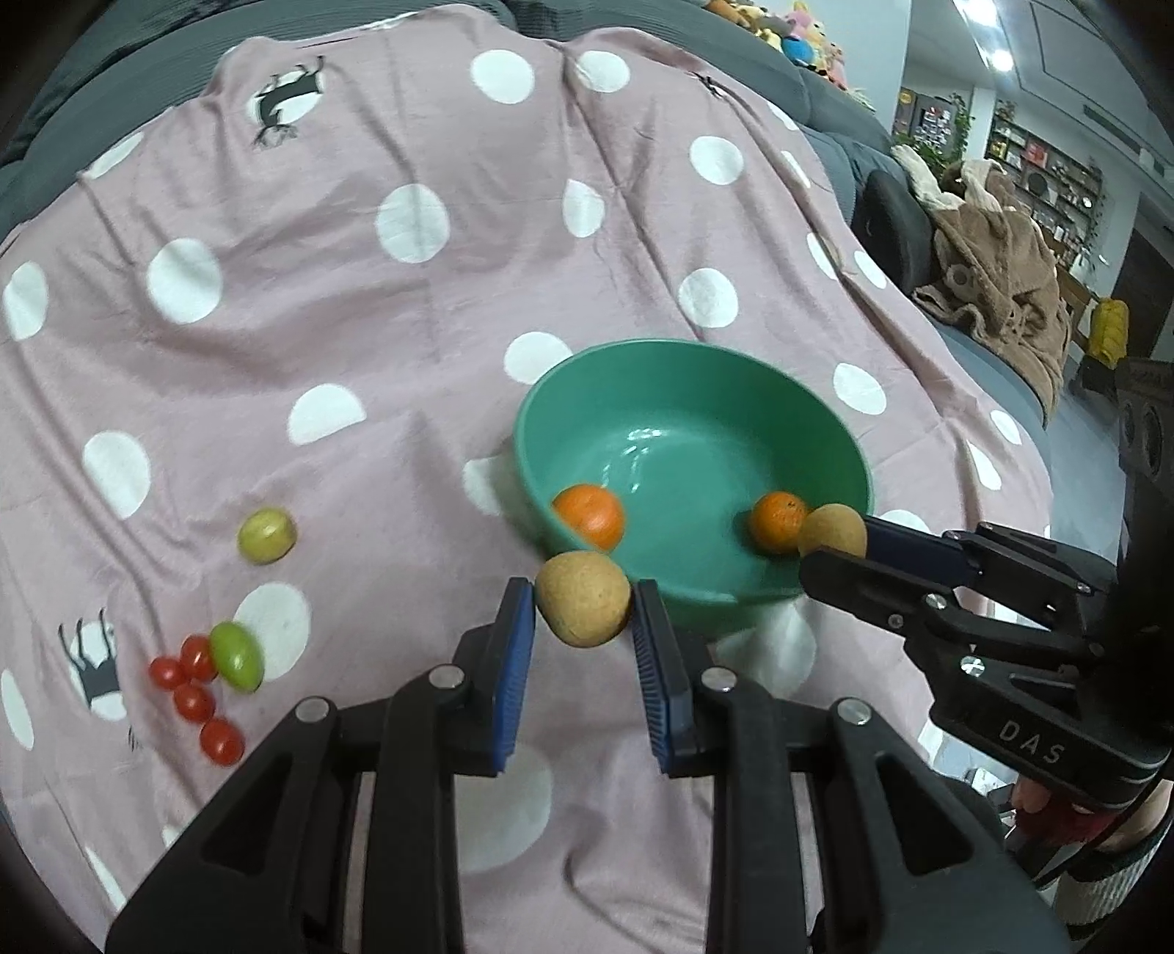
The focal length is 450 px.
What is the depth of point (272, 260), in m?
0.25
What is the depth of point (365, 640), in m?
0.23
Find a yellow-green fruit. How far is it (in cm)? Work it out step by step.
Position in the image: (585, 594)
Opposite edges: (563, 553), (607, 641)
Span in pixels = sqrt((607 - 563)**2 + (641 - 553)**2) = 98 px
Actual span ~ 2.6 cm
Distance from the camera = focal length * actual span / span in pixels = 450 * 2.6 / 98 = 11.9 cm
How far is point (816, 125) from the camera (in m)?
0.71
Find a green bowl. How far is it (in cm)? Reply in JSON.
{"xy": [687, 428], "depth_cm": 34.2}
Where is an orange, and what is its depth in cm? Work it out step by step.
Position in the image: (588, 508)
Opposite edges: (564, 489), (622, 534)
Span in pixels = sqrt((622 - 564)**2 + (534 - 489)**2) = 73 px
Actual span ~ 4.2 cm
Distance from the camera = focal length * actual span / span in pixels = 450 * 4.2 / 73 = 25.9 cm
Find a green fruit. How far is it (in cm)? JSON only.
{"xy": [238, 657], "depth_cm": 18.6}
